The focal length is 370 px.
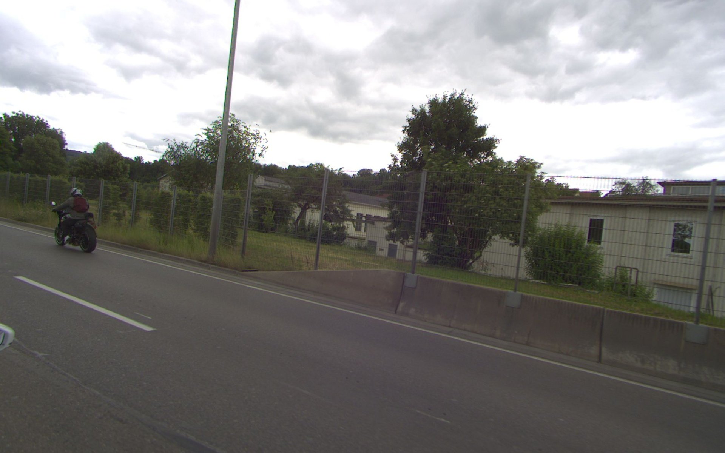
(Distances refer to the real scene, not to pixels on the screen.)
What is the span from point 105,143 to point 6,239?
205ft

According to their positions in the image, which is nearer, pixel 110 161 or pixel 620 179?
pixel 620 179

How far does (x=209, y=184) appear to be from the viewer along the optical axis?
4475cm

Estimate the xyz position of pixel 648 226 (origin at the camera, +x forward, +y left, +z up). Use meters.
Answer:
(18.68, -14.24, 0.50)

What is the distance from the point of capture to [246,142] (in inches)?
1759

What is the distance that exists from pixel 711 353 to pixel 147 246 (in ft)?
44.3

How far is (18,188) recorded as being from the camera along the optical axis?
74.6 ft

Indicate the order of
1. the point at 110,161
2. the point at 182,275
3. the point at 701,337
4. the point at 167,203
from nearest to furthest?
1. the point at 701,337
2. the point at 182,275
3. the point at 167,203
4. the point at 110,161

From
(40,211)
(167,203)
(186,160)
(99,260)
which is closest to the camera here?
(99,260)

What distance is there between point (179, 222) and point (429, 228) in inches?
447

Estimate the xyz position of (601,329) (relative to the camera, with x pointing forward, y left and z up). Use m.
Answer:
(6.00, -3.82, -1.44)

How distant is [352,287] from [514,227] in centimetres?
825

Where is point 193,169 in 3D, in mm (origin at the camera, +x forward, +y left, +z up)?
(40749, 18620, 7044)

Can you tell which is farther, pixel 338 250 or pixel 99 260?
pixel 338 250

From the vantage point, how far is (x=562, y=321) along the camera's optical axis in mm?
6270

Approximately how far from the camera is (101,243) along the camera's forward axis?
9.91 metres

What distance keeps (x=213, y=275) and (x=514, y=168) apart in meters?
11.1

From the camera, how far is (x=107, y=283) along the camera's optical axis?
22.8ft

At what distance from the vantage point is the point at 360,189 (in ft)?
28.0

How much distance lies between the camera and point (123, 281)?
7343 mm

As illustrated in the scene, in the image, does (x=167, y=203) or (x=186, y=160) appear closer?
(x=167, y=203)

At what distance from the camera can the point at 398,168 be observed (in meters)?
17.7

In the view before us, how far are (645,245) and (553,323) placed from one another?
650 inches
